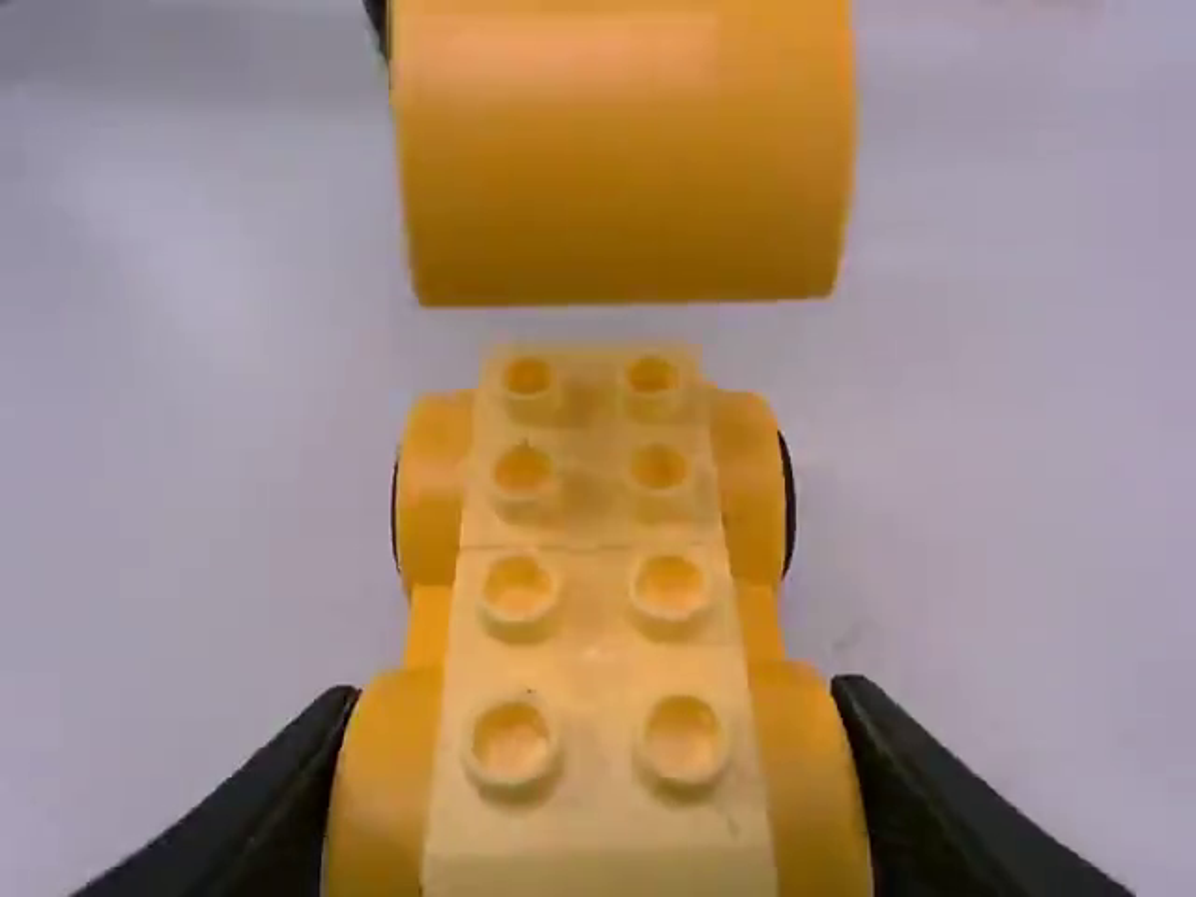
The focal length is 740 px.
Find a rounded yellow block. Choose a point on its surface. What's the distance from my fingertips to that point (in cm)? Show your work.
Where the fingertips would meet: at (605, 725), depth ~ 9.5 cm
Rounded yellow block: at (617, 150), depth ~ 5.5 cm
Forward = object depth - fingertip depth = 5.5 - 9.5 = -4.0 cm
Right of the fingertips ~ 0.1 cm
Down from the fingertips ~ -5.8 cm
Total distance = sqrt(forward**2 + right**2 + down**2) = sqrt((-4.0)**2 + 0.1**2 + (-5.8)**2) = 7.0 cm
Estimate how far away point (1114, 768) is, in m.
0.11
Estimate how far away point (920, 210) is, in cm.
21.1
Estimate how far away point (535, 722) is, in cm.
6.4
